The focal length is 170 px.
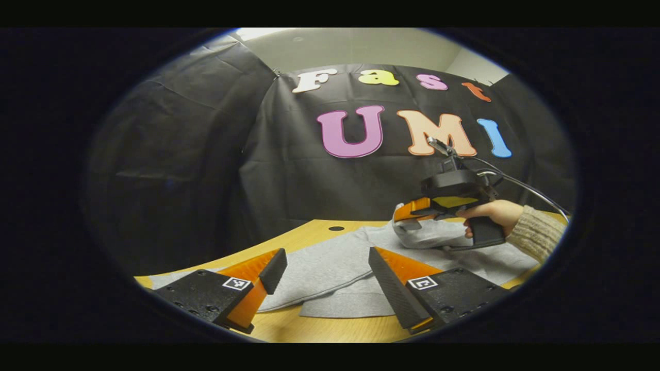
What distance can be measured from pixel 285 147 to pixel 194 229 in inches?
22.14

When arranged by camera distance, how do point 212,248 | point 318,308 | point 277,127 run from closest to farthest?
point 318,308
point 212,248
point 277,127

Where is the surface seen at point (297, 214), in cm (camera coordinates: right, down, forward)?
(-14.3, 12.0, 70.4)

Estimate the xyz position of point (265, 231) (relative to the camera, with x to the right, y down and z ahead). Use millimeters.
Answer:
(-297, 215, 695)

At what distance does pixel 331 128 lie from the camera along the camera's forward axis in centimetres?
66.5

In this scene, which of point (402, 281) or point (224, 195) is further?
point (224, 195)

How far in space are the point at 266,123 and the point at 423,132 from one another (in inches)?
28.72

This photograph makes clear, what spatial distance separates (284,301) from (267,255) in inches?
3.07

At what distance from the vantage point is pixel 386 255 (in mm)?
120

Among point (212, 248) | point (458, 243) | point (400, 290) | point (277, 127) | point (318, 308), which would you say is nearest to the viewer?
point (400, 290)

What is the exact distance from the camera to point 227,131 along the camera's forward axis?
56.1 cm

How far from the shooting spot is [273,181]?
70.7 centimetres

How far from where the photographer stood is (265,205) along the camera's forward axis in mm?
699

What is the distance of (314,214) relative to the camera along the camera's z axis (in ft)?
2.280

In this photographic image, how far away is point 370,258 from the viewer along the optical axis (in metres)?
0.145

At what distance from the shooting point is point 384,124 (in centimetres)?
61.6

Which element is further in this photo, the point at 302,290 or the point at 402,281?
the point at 302,290

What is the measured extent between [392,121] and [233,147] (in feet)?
2.300

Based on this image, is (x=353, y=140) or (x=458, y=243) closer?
(x=458, y=243)

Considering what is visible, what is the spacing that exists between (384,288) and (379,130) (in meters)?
0.661

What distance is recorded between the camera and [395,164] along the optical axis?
2.010 feet

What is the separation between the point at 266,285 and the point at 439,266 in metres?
0.229

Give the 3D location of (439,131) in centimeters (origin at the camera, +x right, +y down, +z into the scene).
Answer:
(47.9, -29.1, 56.5)
